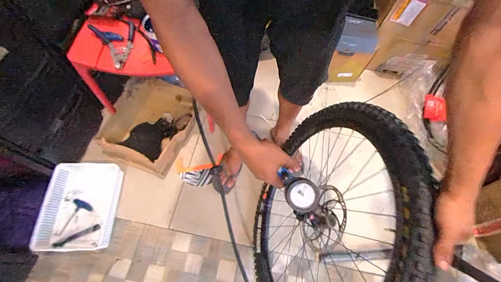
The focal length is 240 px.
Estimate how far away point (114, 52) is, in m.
0.781
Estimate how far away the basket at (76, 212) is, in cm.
96.1
